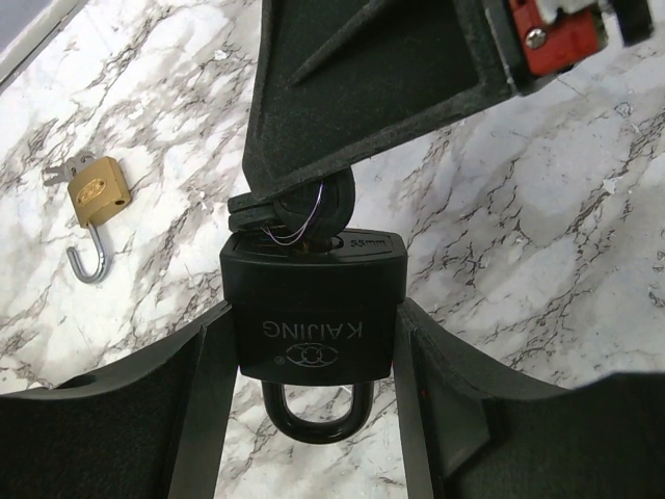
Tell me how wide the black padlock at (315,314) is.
approximately 4.9 cm
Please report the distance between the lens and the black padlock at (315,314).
approximately 12.2 cm
